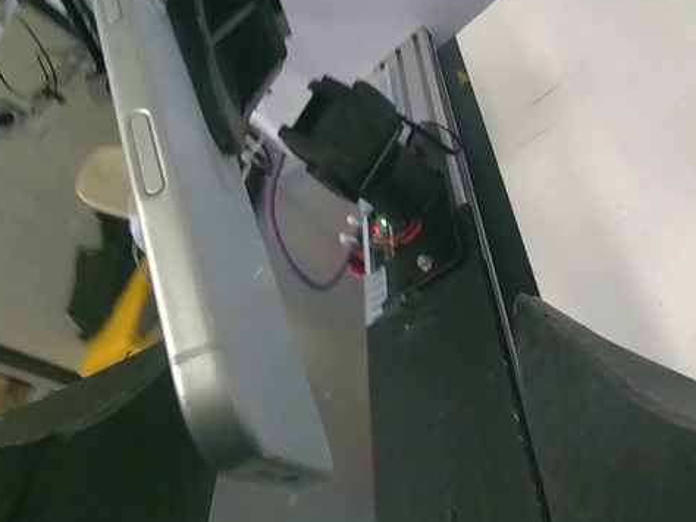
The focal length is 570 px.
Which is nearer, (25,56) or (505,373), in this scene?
(505,373)

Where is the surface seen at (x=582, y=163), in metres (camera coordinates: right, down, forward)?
(0.178, -0.074, 0.422)

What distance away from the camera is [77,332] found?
262.2 cm

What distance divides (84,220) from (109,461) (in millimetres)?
3024

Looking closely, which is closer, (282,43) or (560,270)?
(282,43)

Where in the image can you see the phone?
(190, 207)

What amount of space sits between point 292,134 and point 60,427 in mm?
398

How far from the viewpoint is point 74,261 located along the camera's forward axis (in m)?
2.726

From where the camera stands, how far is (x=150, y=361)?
0.103m

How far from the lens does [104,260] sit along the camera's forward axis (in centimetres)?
281.2

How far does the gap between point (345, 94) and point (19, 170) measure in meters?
2.734

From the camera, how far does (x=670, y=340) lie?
0.312 m

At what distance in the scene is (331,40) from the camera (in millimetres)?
753

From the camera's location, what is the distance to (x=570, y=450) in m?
0.106

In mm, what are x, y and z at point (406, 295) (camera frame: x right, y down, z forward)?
(51, 29, 494)

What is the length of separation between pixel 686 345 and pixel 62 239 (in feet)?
9.396

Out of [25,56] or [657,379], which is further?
[25,56]

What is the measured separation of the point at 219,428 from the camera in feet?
0.285
